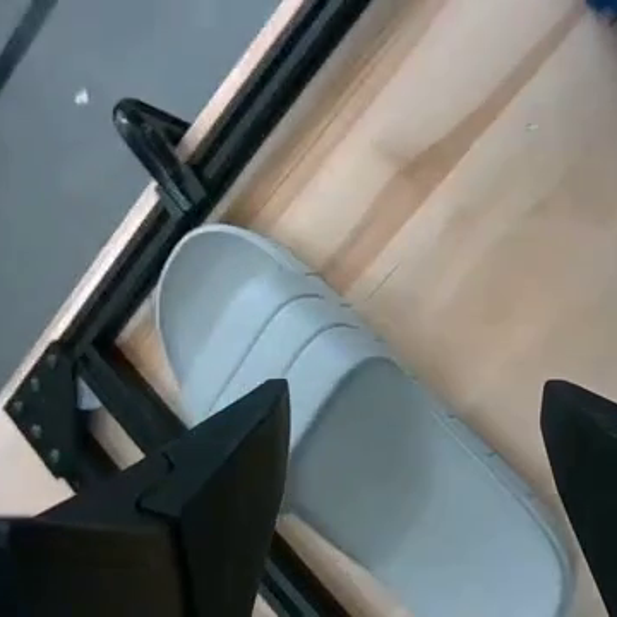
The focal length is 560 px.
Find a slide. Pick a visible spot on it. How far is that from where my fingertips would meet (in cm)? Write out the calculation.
Where the fingertips would meet: at (428, 410), depth ≈ 11.0 cm
Slide: at (348, 437), depth ≈ 27.9 cm
Forward = object depth − fingertip depth = 27.9 − 11.0 = 16.9 cm
Right of the fingertips ≈ -2.4 cm
Down from the fingertips ≈ 4.3 cm
Distance = √(forward² + right² + down²) = √(16.9² + (-2.4)² + 4.3²) = 17.6 cm
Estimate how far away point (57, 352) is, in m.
0.33
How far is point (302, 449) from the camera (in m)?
0.29
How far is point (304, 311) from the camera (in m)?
0.26
